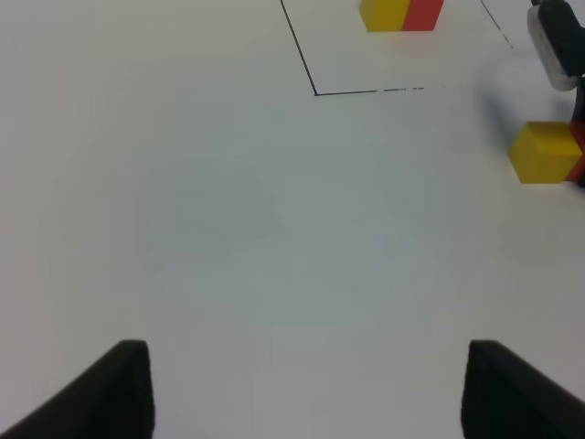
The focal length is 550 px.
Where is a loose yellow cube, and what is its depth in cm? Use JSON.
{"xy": [546, 151], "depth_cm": 44.7}
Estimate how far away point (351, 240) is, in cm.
41.3
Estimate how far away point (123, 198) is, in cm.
41.2
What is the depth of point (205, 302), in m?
0.366
